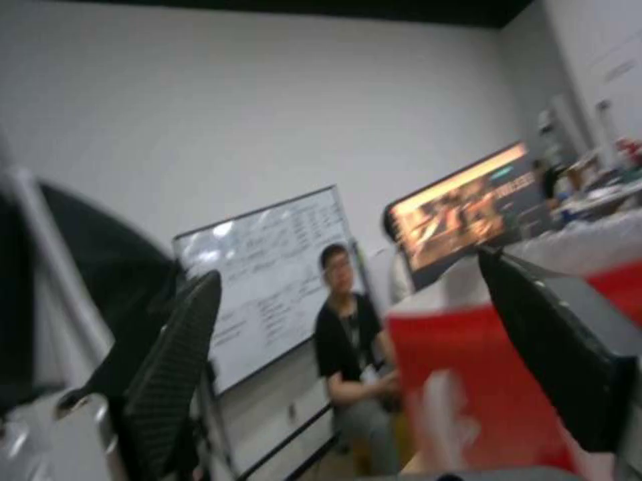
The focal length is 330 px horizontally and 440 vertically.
Between pixel (x=552, y=433) and pixel (x=583, y=341), the lens is nearest to pixel (x=583, y=341).
The depth of pixel (x=351, y=303) is 73.9 in.
The direct distance between pixel (x=552, y=433) and pixel (x=351, y=303) works out to 66.2 in.
Checking pixel (x=160, y=419) against pixel (x=145, y=276), the one with less depth is pixel (x=160, y=419).
Pixel (x=331, y=369) sits 70.4 in from the camera.
In the real scene, pixel (x=160, y=419) and pixel (x=145, y=276) are separated by 45.0 in, point to point.
Relative to the camera, pixel (x=126, y=407) sits at a depth of 2.8 in.
